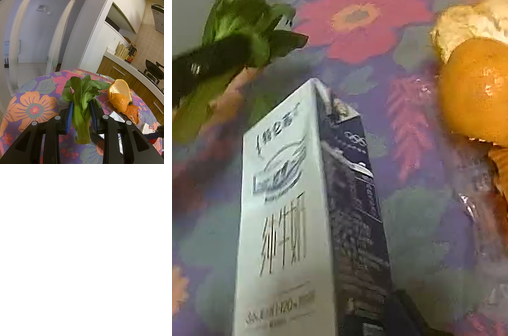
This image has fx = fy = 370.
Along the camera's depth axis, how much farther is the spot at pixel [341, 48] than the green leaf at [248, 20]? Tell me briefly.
3.8 inches more distance.
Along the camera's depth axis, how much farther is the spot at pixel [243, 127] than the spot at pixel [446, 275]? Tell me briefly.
3.6 inches more distance.
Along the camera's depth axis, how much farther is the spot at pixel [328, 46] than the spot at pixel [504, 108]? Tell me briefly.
4.9 inches more distance.
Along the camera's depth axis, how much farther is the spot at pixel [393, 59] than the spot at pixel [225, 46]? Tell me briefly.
3.3 inches more distance.
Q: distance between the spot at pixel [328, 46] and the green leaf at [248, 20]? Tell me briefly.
About 4.3 inches, straight-line.
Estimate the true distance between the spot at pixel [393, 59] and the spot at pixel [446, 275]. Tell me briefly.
Around 6.3 inches, point to point.
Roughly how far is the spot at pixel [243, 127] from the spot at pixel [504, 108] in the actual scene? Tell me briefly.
About 6.8 inches apart.
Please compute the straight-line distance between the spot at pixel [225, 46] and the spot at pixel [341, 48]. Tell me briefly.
Approximately 5.0 inches.
